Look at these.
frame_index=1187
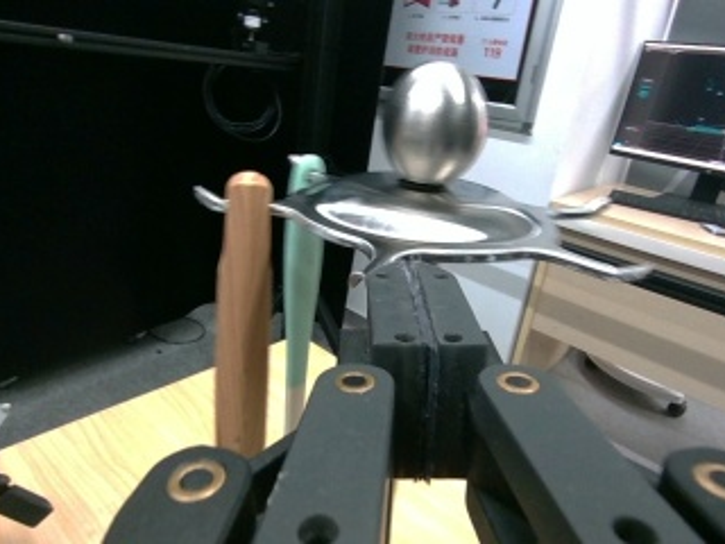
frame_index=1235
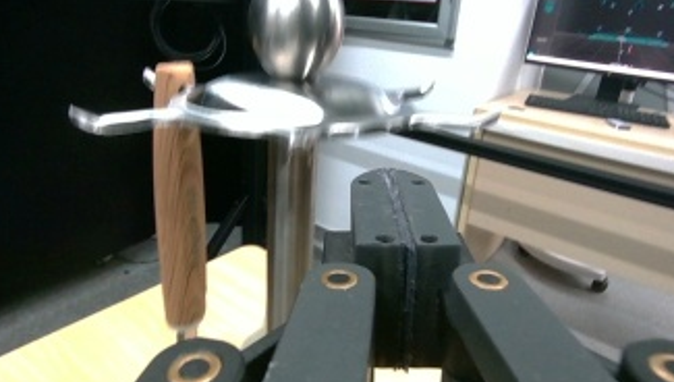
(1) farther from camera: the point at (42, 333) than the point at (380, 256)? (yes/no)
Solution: yes
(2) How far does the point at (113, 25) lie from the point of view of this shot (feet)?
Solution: roughly 4.4 ft
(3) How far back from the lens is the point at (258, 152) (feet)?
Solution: roughly 5.4 ft
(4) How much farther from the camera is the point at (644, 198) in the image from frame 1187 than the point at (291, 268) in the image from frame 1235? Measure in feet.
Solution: 4.3 ft
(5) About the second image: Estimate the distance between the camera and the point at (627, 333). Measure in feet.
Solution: roughly 5.0 ft
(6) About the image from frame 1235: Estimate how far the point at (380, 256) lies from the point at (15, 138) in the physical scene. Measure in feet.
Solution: roughly 4.9 ft
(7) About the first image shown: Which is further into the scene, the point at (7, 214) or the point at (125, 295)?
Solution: the point at (125, 295)
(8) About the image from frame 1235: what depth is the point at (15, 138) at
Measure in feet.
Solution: roughly 4.1 ft
